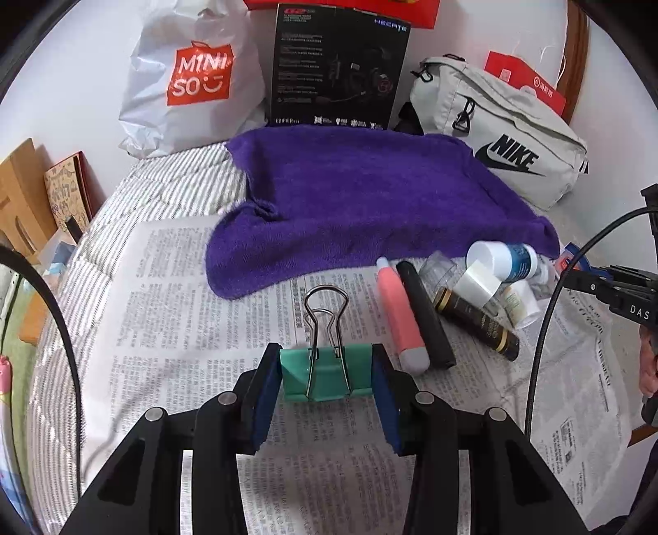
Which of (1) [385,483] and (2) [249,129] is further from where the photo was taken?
(2) [249,129]

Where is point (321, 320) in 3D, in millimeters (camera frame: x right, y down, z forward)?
(-2, 21, 147)

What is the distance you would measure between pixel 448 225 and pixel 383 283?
72 millimetres

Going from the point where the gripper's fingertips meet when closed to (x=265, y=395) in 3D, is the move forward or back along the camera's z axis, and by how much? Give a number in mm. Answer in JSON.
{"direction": "back", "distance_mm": 51}

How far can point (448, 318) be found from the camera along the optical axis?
0.162m

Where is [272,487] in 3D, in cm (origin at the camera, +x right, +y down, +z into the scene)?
(-2.4, 9.4, 8.8)

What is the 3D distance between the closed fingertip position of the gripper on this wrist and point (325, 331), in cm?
1.3

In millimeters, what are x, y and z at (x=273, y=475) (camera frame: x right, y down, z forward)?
(-24, 90, 93)

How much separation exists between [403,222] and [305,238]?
70mm

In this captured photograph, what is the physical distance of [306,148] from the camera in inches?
11.20

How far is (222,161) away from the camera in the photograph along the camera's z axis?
0.280 metres

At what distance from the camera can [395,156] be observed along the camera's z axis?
314 millimetres

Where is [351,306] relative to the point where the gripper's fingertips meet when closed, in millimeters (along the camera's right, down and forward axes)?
(18, -21, 34)

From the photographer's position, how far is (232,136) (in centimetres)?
32.0

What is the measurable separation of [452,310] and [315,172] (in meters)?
0.200

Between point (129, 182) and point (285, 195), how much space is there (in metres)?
0.241

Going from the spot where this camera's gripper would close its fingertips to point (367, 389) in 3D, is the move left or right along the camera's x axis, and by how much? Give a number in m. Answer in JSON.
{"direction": "right", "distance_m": 0.020}

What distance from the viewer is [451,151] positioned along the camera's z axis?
12.71 inches

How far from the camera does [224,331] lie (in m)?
0.143

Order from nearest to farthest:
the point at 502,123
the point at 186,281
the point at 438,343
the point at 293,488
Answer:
the point at 293,488 < the point at 438,343 < the point at 186,281 < the point at 502,123

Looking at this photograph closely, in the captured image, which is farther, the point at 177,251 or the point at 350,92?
the point at 350,92

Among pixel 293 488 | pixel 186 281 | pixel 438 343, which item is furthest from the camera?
pixel 186 281

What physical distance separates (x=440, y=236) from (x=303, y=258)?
0.107 meters

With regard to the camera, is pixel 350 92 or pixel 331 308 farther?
pixel 350 92

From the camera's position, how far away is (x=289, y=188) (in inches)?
9.26

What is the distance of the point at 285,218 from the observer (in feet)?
0.674
